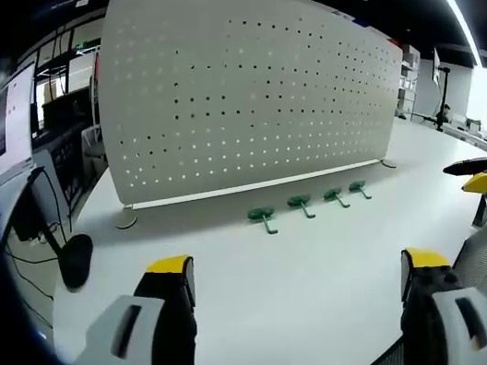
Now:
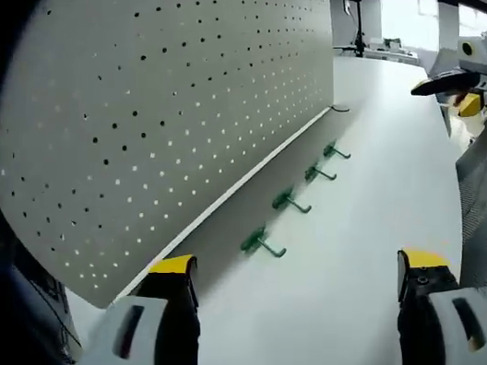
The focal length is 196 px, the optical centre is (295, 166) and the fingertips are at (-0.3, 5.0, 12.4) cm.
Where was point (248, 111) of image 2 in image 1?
[303, 132]
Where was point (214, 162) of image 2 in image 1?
[262, 156]
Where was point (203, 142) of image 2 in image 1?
[260, 138]
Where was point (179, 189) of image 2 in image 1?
[229, 160]
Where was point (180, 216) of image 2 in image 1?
[221, 178]
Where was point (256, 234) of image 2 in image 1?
[263, 212]
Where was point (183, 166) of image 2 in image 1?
[239, 147]
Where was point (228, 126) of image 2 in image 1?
[282, 136]
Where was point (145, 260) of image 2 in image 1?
[178, 192]
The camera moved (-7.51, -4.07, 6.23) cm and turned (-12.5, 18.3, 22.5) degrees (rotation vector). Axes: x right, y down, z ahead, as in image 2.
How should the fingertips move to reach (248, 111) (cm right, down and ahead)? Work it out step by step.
Same point in image 1: (303, 132)
Lens distortion: small
With the camera's turn undone = (303, 132) rotated by (12.5, -18.3, -22.5) degrees = (214, 96)
Parallax in x = 214 - 248 = -34 px
Pixels from centre = 214 - 295 = -81 px
Depth = (focal length · move right - pixels from centre · move ahead) / parallax = (196 · (-7.51) - (-81) · 6.23) / (-34) = (-1471.96 - (-504.63)) / (-34) = -967.33 / (-34) = 28.5 cm
Right of the camera ≈ -7.2 cm
Down from the camera ≈ -8.4 cm
Offset = (right, down, depth) - fingertips = (-7.2, -8.4, 28.5) - (-0.3, 5.0, 12.4) = (-6.9, -13.4, 16.1) cm
Between the fingers? no
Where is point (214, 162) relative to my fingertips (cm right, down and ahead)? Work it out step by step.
Same point in image 1: (262, 156)
Lens distortion: too large to triangulate
Estimated depth ≈ 25.8 cm
Right of the camera ≈ -11.4 cm
Down from the camera ≈ -0.5 cm
Offset = (right, down, depth) - fingertips = (-11.4, -0.5, 25.8) - (-0.3, 5.0, 12.4) = (-11.1, -5.5, 13.4) cm
Between the fingers? no
